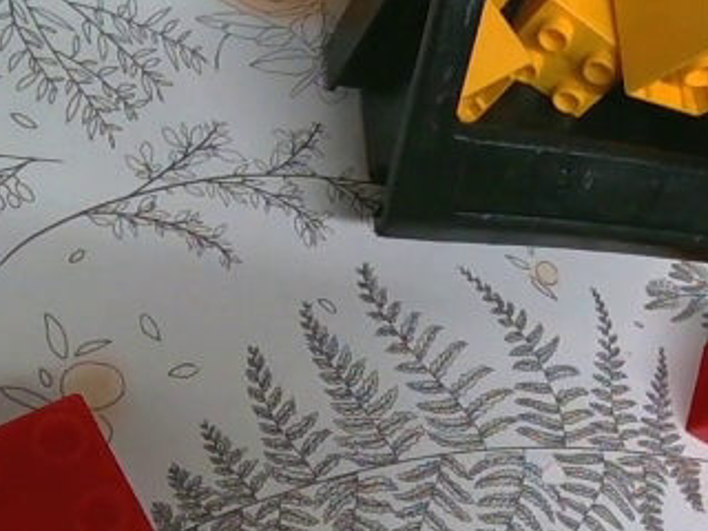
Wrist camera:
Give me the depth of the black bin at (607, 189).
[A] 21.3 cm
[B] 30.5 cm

[A]

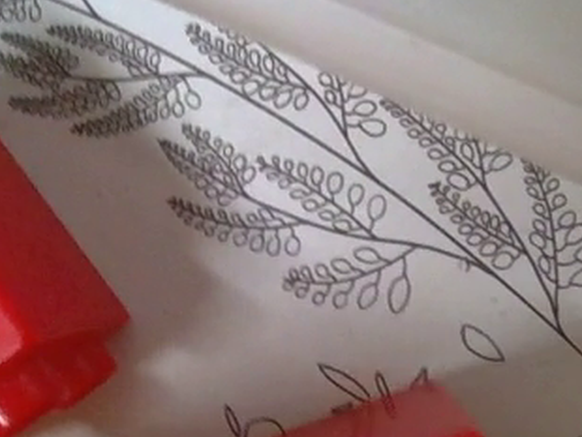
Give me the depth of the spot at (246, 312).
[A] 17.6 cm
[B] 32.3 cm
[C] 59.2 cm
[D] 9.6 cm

[D]

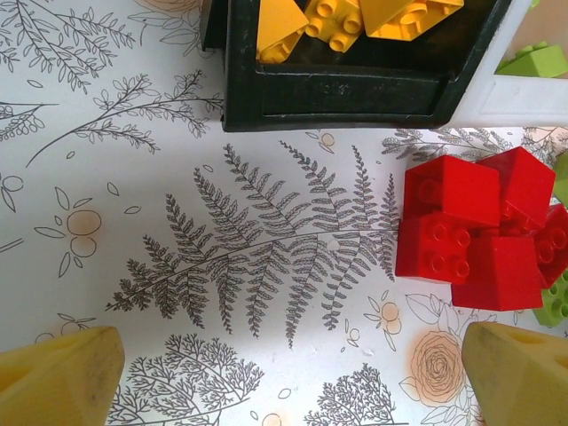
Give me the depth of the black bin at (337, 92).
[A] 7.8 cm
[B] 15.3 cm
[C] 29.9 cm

[B]

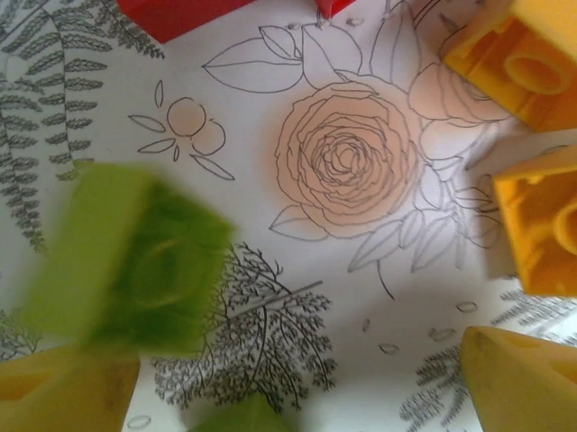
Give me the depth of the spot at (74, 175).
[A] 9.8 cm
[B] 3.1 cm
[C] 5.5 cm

[A]

